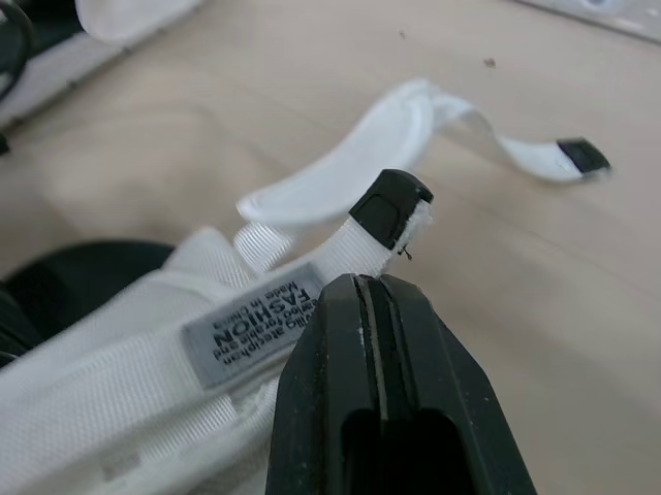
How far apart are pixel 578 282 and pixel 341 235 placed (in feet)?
0.341

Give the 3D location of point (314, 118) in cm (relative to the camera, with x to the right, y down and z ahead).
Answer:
(-0.9, -7.3, 22.7)

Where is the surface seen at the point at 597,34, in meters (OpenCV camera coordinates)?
(0.172, -0.138, 0.258)

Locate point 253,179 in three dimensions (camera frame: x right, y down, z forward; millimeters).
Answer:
(-38, -34, 201)

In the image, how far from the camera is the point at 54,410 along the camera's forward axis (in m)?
0.084

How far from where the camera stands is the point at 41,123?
0.247m

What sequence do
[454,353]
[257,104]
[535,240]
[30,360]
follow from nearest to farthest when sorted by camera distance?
1. [454,353]
2. [30,360]
3. [535,240]
4. [257,104]

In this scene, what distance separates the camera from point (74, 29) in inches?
10.41

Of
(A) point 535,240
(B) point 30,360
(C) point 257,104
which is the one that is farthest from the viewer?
(C) point 257,104

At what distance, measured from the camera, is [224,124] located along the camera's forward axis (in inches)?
9.07

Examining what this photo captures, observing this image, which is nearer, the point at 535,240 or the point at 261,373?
the point at 261,373

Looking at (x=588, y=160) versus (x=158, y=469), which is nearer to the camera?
(x=158, y=469)

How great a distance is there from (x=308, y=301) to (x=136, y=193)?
14.7 cm

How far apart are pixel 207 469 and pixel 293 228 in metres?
0.068

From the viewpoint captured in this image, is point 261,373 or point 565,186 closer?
point 261,373

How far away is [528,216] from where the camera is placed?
173 millimetres

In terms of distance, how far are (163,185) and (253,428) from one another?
154 millimetres

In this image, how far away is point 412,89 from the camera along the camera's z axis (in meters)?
0.162

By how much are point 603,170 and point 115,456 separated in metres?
0.213

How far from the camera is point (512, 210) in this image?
0.575 ft

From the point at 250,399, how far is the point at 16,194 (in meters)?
0.201

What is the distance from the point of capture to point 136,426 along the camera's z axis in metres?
0.081

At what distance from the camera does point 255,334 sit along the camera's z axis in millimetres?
89
